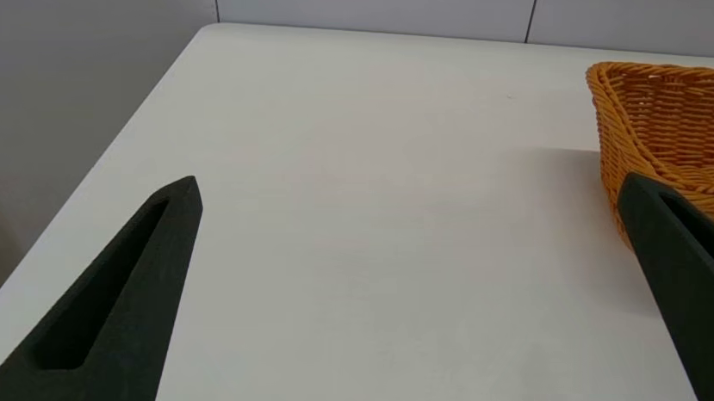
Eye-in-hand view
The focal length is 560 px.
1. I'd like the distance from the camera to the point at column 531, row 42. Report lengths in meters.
Around 0.714 meters.
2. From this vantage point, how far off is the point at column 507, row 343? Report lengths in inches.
Around 13.3 inches.
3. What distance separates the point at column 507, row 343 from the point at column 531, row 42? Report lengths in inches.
Around 19.5 inches.
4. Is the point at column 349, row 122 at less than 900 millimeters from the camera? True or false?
True.
